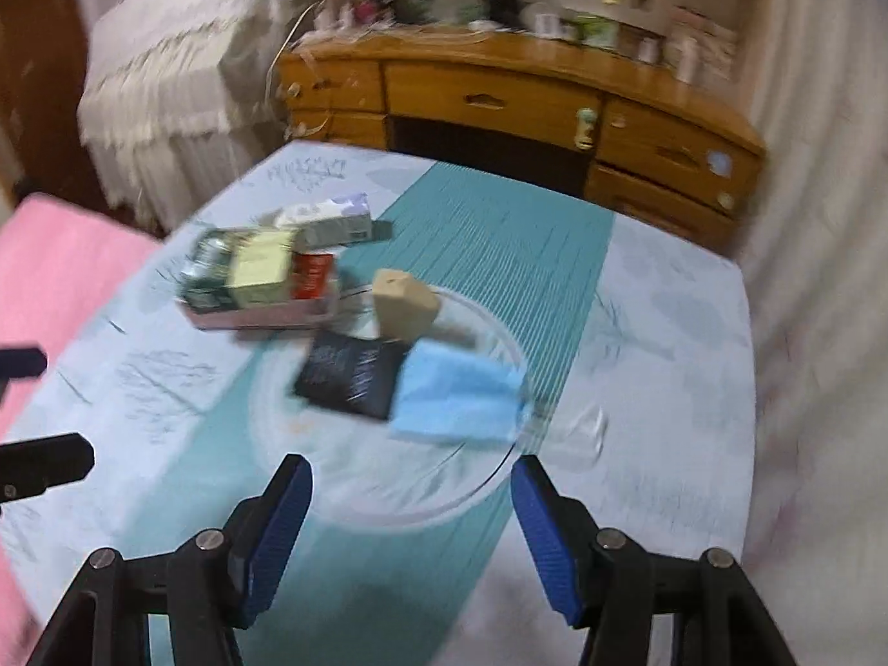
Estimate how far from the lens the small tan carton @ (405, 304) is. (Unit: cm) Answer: The depth is 30.4cm.
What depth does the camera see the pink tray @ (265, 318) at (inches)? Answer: 13.6in from the camera.
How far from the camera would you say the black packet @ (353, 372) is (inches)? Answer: Around 12.3in.
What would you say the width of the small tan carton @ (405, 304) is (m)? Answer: About 0.053m across.
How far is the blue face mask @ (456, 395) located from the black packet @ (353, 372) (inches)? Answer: That's roughly 3.2in.
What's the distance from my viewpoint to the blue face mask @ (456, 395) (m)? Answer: The depth is 0.295m.
